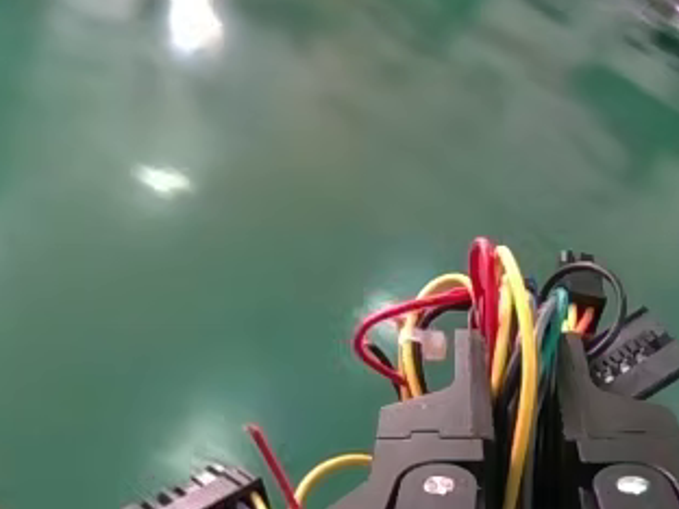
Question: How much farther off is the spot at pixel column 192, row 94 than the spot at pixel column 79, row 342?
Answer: Around 3.6 ft

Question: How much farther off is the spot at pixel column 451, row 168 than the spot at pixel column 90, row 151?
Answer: Around 2.4 ft

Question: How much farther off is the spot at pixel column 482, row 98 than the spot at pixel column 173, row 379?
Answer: Around 6.6 ft

